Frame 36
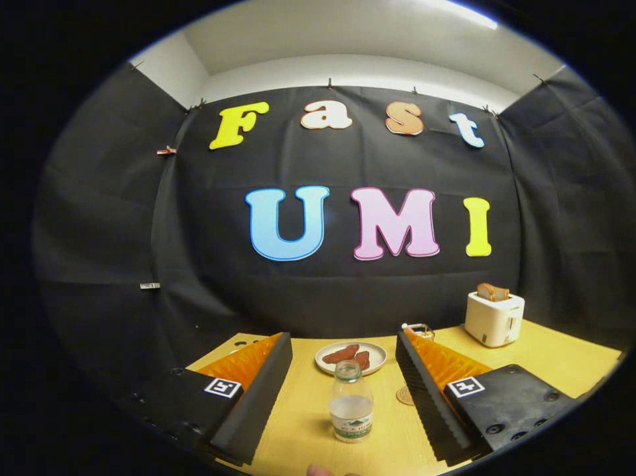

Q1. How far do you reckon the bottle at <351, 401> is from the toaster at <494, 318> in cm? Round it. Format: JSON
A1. {"answer_cm": 48}

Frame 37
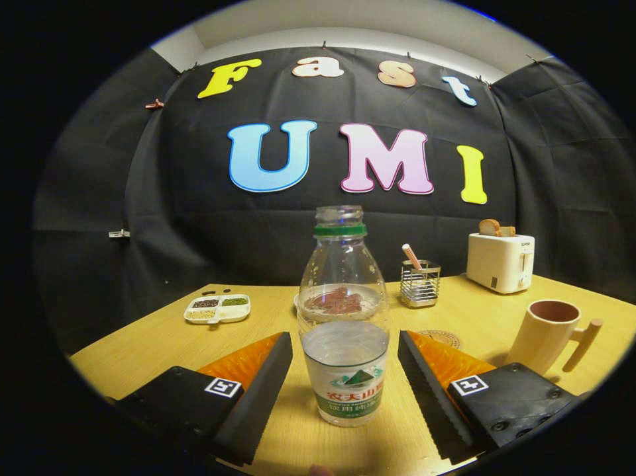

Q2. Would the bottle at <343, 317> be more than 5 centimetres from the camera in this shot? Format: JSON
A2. {"answer": true}

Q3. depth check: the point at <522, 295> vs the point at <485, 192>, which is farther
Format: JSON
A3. {"answer": "point at <485, 192>"}

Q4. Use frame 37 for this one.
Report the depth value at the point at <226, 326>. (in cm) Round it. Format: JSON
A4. {"answer_cm": 38}

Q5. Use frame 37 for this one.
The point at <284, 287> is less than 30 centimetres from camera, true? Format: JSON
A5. {"answer": false}

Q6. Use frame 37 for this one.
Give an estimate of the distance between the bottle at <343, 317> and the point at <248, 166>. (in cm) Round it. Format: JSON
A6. {"answer_cm": 67}

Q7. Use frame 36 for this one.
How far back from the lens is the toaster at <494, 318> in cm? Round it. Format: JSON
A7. {"answer_cm": 40}

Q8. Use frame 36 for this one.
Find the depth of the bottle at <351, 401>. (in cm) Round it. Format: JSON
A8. {"answer_cm": 19}

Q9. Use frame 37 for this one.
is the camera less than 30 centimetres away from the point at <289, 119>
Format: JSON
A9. {"answer": false}

